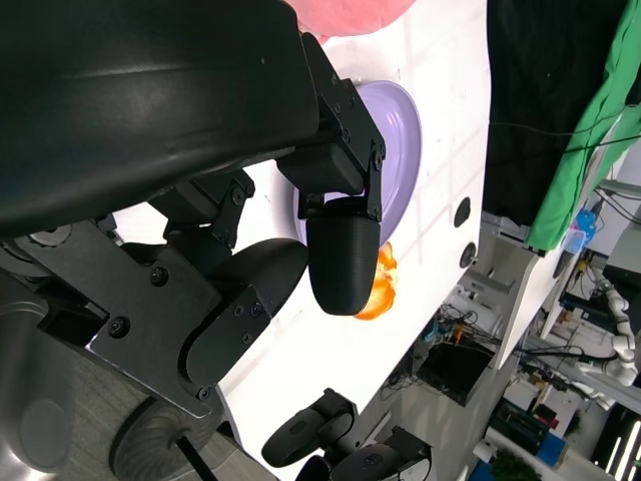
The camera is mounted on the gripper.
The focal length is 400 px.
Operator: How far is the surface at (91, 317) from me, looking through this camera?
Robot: around 0.076m
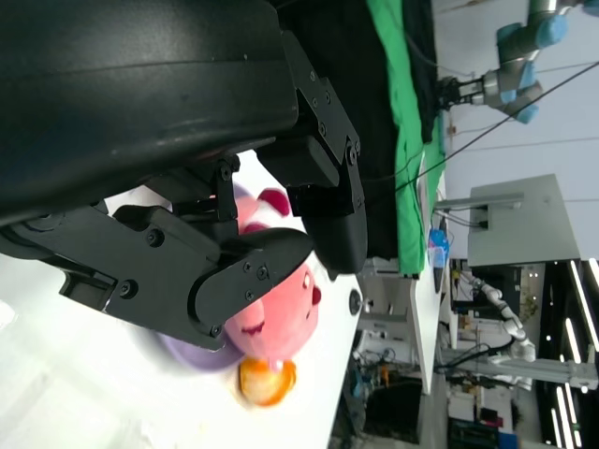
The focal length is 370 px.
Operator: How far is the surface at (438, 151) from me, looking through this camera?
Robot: around 1.438m
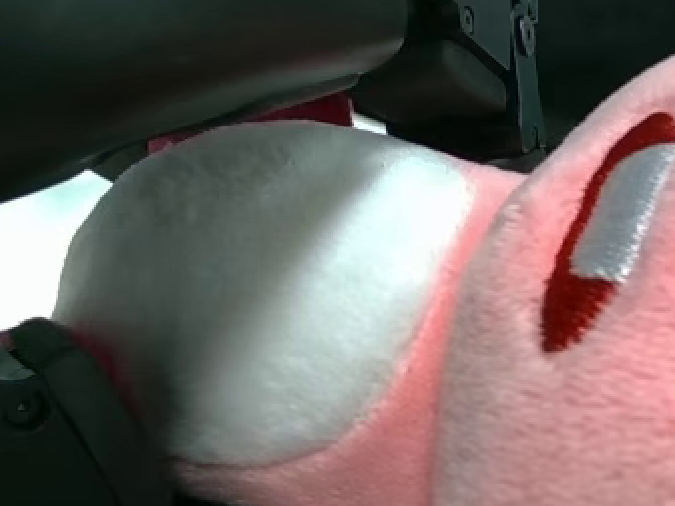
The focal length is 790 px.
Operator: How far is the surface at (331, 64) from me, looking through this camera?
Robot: around 0.082m
